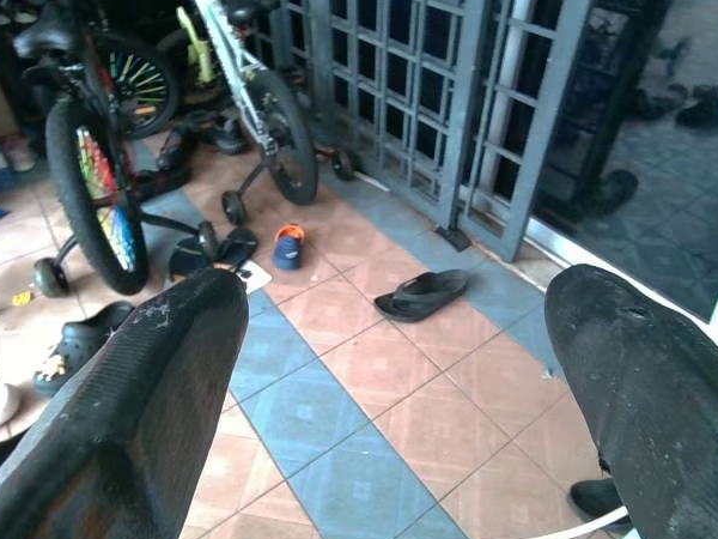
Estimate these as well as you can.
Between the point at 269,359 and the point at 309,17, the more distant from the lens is the point at 309,17.
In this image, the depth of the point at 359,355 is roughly 111.4cm.
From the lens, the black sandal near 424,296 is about 118.1cm away.
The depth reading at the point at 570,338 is 9.0cm.
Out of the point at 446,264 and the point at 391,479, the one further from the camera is the point at 446,264.
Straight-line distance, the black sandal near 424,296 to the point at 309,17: 100.2cm.
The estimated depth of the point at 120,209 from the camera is 114.0cm.
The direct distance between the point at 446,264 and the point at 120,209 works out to 82.9cm.
